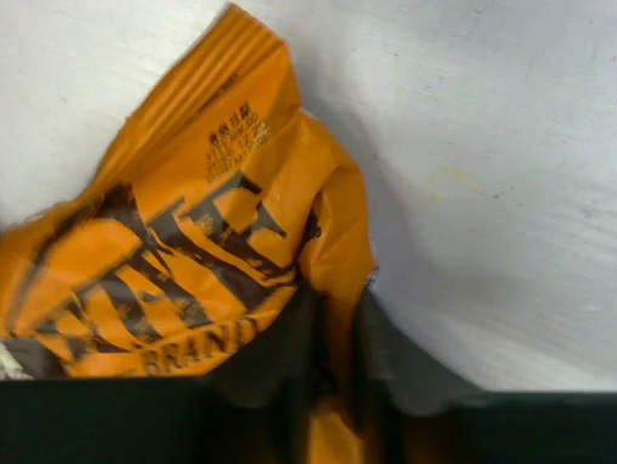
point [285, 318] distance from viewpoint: 112 mm
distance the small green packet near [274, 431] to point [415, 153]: no small green packet in view
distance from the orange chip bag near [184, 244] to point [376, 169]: 57 mm
